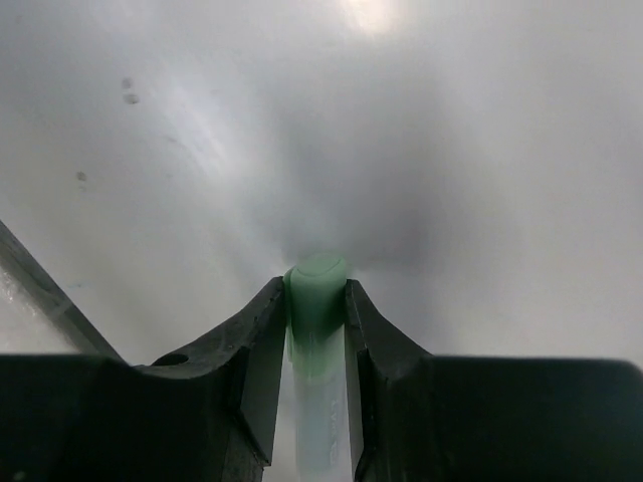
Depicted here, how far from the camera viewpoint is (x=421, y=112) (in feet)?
0.44

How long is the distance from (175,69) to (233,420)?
119 mm

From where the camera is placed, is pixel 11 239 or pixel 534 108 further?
pixel 11 239

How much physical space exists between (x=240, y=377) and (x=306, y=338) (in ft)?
0.26

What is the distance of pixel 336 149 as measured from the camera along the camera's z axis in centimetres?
14.2

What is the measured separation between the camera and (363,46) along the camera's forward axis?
12.9cm

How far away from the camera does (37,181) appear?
0.510 feet

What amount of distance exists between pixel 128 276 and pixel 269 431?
0.10m

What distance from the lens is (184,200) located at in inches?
6.07

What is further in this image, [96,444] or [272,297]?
[272,297]

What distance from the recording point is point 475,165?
0.14 meters

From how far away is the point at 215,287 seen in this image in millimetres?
168

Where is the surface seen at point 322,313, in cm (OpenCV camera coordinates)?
(-0.3, 2.8, 14.6)

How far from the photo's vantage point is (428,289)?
161 mm

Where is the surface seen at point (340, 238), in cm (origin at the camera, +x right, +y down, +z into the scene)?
(0.4, 0.0, 15.5)

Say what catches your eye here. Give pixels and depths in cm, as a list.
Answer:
- green marker (317, 275): 14.5 cm

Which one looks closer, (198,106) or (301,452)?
(198,106)

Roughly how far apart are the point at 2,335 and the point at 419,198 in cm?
19.5
